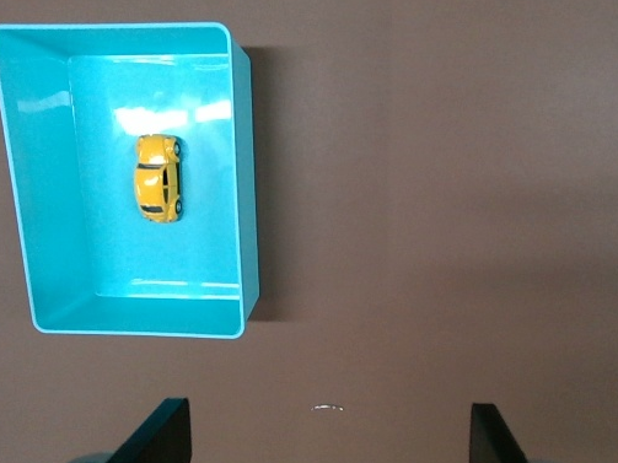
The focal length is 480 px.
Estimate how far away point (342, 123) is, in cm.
56.0
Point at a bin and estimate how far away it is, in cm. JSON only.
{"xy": [245, 171], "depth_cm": 52.6}
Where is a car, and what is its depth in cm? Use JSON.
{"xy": [159, 176], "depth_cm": 54.9}
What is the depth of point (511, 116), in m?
0.549
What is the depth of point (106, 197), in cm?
59.4
